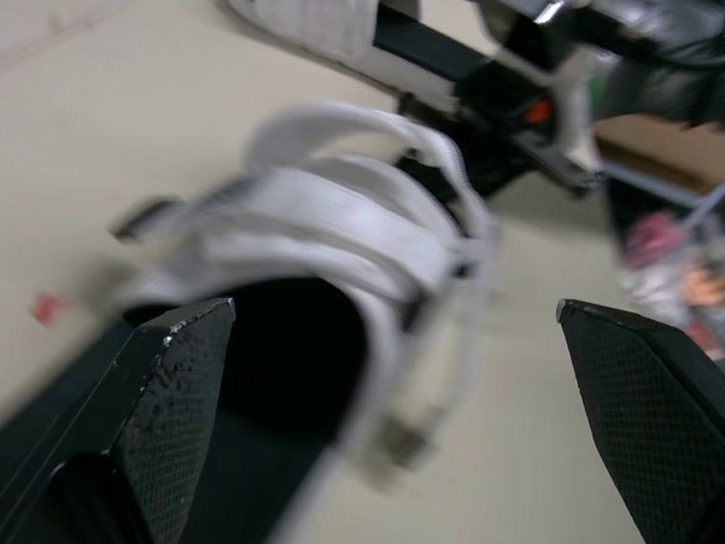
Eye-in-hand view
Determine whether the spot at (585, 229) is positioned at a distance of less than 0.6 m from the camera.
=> yes
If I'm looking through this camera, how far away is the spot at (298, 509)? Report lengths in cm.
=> 14.0 cm
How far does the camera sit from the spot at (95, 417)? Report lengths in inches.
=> 2.3 in
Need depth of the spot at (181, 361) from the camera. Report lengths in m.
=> 0.073 m
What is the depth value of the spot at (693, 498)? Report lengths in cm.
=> 6.2 cm
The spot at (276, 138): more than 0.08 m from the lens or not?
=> yes
